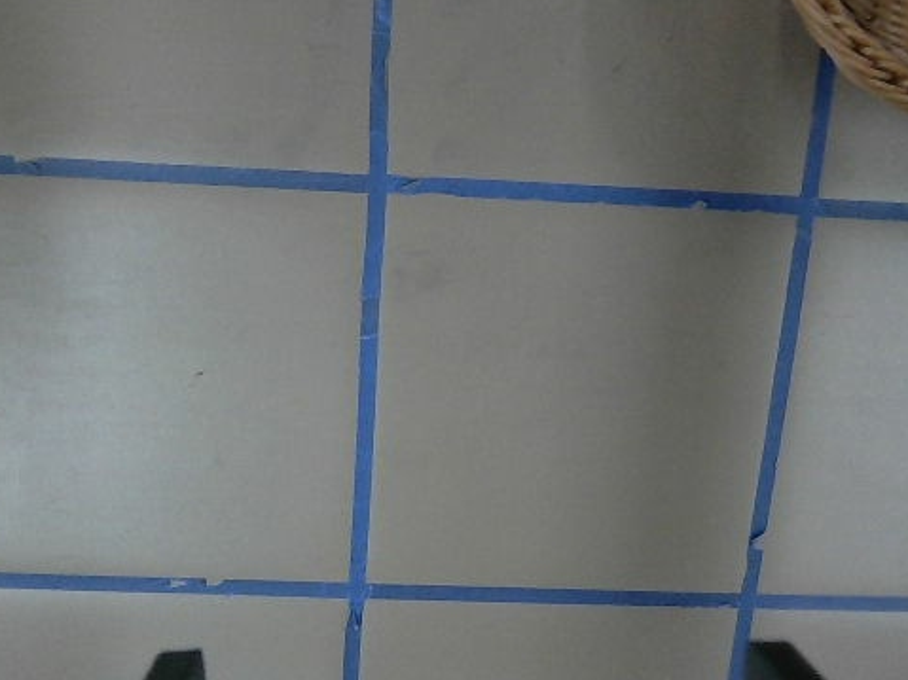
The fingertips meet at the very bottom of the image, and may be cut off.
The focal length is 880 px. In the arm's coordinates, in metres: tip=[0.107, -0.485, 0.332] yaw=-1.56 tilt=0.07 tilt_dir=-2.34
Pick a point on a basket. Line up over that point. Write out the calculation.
Basket: at (903, 2)
Spot straight below the gripper: (399, 363)
Offset right in the image ≈ 0.261 m
Offset up in the image ≈ 0.183 m
Image right, in the arm's axes = (cos(yaw), sin(yaw)) = (cos(-1.56), sin(-1.56)) = (0.011, -1.000)
Image up, in the arm's axes = (-sin(yaw), cos(yaw)) = (1.000, 0.011)
Move = offset right · image right + offset up · image up = 0.261 · (0.011, -1.000) + 0.183 · (1.000, 0.011) = (0.186, -0.259) m
Target = tip + move = (0.107, -0.485) + (0.186, -0.259) = (0.293, -0.744) m
Distance to move = √(0.186² + (-0.259)²) = 0.319 m
Lined up before moving (within 0.02 m)? 0.319 ≥ 0.02, so no
